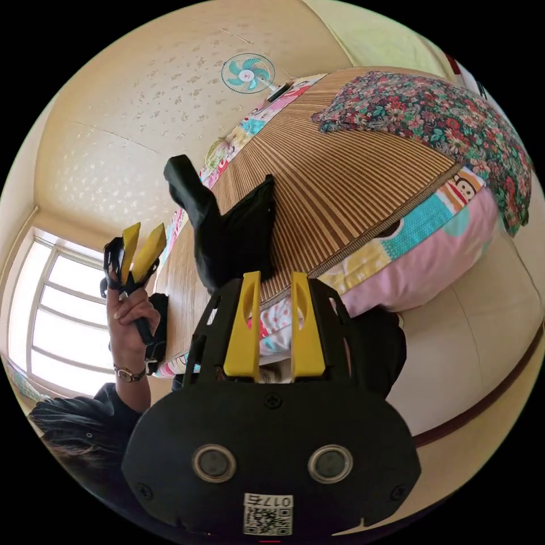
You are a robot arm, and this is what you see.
### If you measured from the camera, how much farther would pixel (166,265) be than pixel (307,189) in centimeters?
Taking pixel (307,189) as the reference, pixel (166,265) is farther away by 96.3 cm.

### If you measured from the camera, how much farther would pixel (193,322) be than pixel (279,195) in centimeters?
Taking pixel (279,195) as the reference, pixel (193,322) is farther away by 18.8 cm.

### If you measured from the camera, how much farther would pixel (193,281) be than pixel (360,191) in centimeters?
Taking pixel (360,191) as the reference, pixel (193,281) is farther away by 44.6 cm.

### How far is pixel (360,191) to pixel (193,281) in centimeters?
A straight line from pixel (360,191) to pixel (193,281) would be 69.9 cm long.

### Along the viewing direction, how far away is pixel (331,218) in centimeters?
From the viewpoint of this photo, pixel (331,218) is 25.8 cm away.

### Tell me how far it is between pixel (193,322) and pixel (307,189). Use centimeters.
As the crow flies, pixel (193,322) to pixel (307,189) is 59.4 cm.

